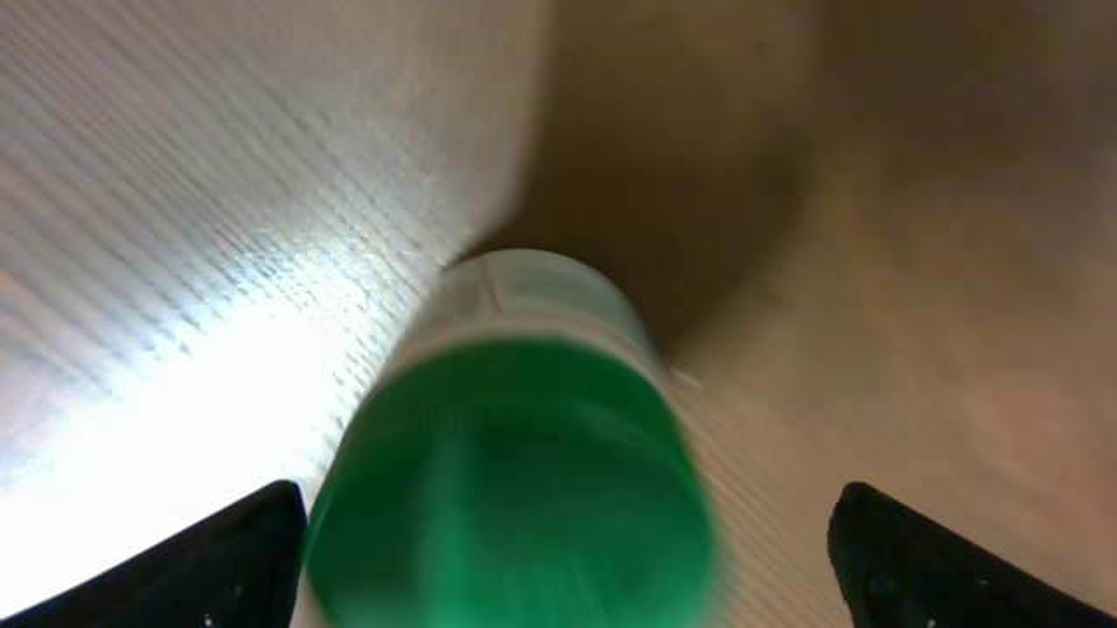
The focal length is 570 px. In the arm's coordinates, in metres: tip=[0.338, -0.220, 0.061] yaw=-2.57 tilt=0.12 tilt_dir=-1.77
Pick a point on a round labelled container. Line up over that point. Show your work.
Round labelled container: at (510, 515)
Where the gripper would land: (557, 515)
Error right in the image ≈ -0.008 m
Error up in the image ≈ 0.012 m
Image right, in the arm's axes = (cos(yaw), sin(yaw)) = (cos(-2.57), sin(-2.57)) = (-0.841, -0.541)
Image up, in the arm's axes = (-sin(yaw), cos(yaw)) = (0.541, -0.841)
Move = error right * image right + error up * image up = -0.008 * (-0.841, -0.541) + 0.012 * (0.541, -0.841) = (0.013, -0.006) m
Goal = tip + move = (0.338, -0.220) + (0.013, -0.006) = (0.351, -0.226) m
Distance to move = sqrt(0.013^2 + (-0.006)^2) = 0.014 m
Lined up to begin with (within 0.02 m)? 0.014 < 0.02, so yes
